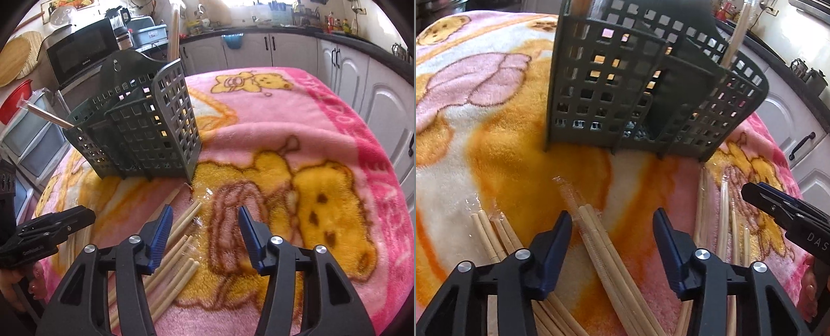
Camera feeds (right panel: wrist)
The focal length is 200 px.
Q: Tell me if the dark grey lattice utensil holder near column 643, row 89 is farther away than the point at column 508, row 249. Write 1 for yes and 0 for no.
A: 1
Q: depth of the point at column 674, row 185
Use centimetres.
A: Roughly 18.3 centimetres from the viewpoint.
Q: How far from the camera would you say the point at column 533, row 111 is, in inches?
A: Looks like 6.9 inches.
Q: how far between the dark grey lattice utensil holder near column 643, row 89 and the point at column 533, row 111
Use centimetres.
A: It's about 10.8 centimetres.
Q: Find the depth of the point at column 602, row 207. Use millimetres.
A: About 145 millimetres from the camera.
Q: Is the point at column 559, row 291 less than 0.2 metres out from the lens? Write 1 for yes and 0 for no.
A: 1
